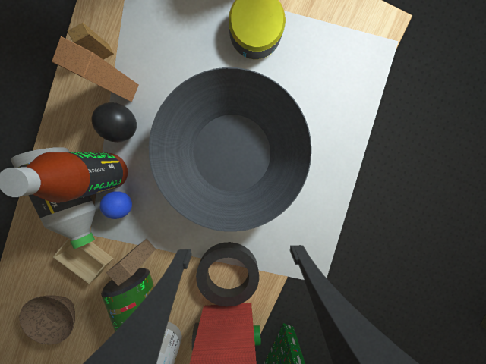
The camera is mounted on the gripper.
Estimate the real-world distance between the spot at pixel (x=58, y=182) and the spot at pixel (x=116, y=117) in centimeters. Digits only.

11.6

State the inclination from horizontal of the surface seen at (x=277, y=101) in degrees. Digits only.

55

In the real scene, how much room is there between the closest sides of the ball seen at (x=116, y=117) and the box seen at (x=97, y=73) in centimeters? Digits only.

1.1

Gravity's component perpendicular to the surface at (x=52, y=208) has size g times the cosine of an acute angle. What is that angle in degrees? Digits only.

15

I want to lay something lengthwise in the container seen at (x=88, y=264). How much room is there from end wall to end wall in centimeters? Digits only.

7.3

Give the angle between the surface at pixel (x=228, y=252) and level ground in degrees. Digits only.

0

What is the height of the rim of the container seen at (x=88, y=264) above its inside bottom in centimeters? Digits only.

2.2

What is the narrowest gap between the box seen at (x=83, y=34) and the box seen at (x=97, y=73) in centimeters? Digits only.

2.9

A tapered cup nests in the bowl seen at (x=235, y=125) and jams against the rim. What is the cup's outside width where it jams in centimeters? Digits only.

22.5

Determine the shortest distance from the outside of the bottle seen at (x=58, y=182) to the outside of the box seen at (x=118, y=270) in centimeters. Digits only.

10.5

